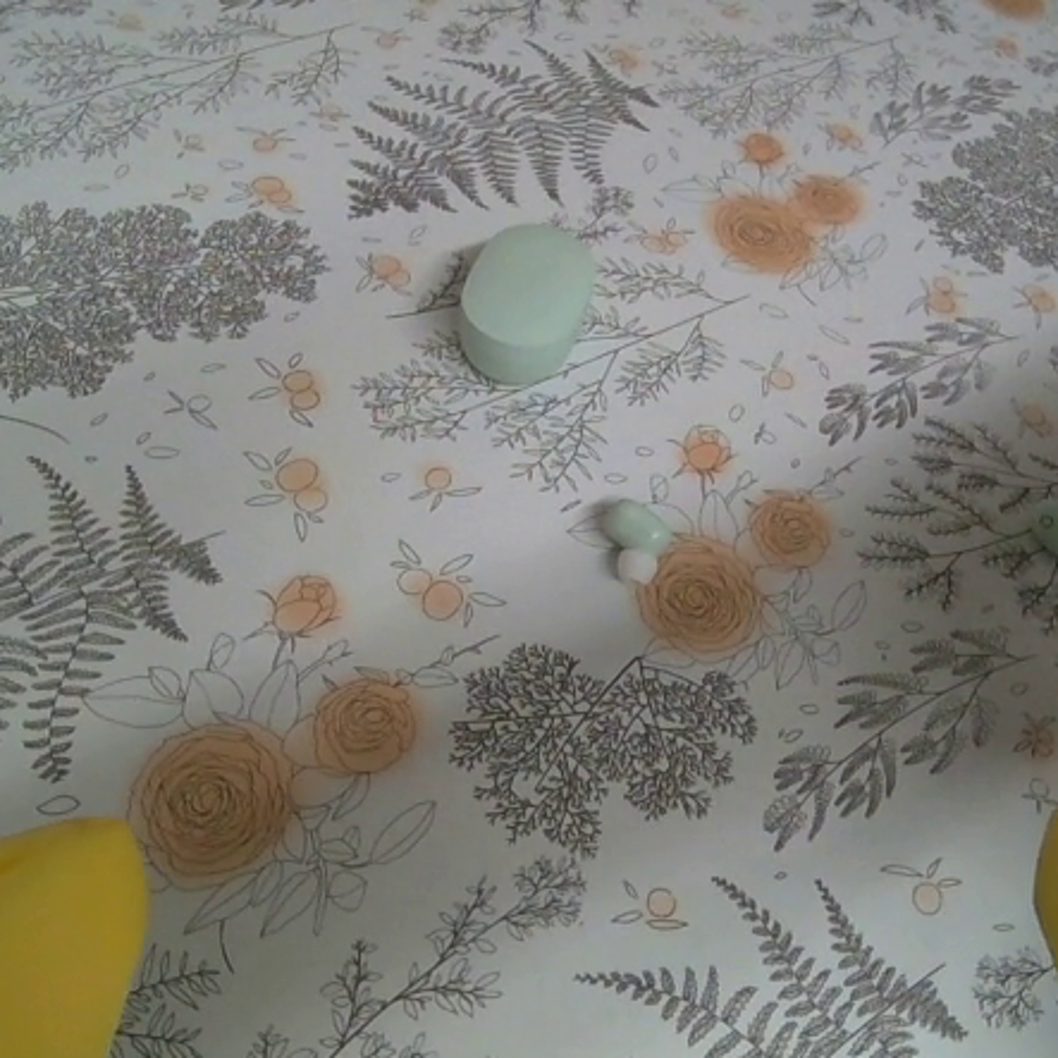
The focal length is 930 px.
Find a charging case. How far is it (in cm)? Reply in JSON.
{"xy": [524, 302], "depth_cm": 30.7}
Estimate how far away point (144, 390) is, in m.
0.29
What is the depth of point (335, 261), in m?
0.34
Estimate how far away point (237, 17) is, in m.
0.41
